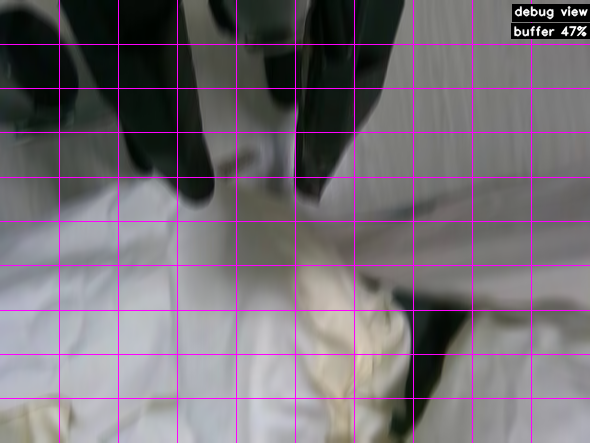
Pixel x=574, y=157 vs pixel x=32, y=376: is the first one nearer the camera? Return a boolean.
False
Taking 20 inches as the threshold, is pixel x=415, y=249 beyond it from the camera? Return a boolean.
False
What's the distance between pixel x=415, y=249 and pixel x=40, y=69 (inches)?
Approx. 13.3 inches
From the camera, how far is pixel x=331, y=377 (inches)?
Approx. 6.5 inches
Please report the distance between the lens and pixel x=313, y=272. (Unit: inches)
Approx. 6.6 inches
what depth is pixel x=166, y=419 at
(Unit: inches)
Approx. 6.3 inches
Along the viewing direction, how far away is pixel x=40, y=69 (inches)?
Approx. 12.2 inches
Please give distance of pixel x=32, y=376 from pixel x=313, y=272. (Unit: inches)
Approx. 5.3 inches
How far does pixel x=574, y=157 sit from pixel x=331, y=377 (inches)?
Approx. 26.0 inches
